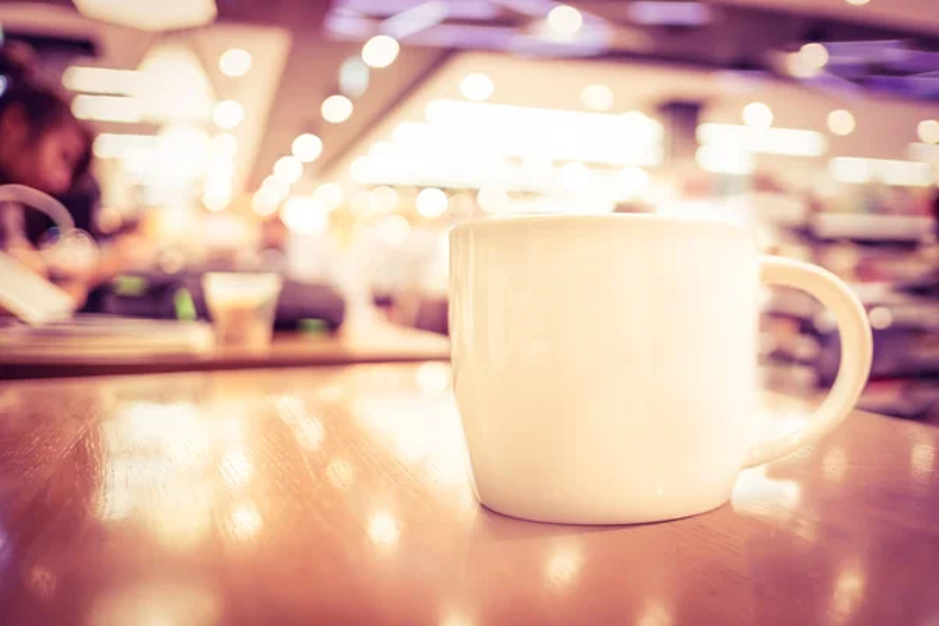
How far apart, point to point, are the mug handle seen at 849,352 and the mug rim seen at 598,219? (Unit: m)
0.092 meters.
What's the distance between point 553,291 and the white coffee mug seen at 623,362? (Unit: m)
0.028 meters.
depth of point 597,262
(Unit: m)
0.275 meters.
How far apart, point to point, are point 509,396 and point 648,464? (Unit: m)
0.043 meters.
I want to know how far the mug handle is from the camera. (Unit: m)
0.301 meters.
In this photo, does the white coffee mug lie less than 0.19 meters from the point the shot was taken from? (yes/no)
No.
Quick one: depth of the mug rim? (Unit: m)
0.274 meters.
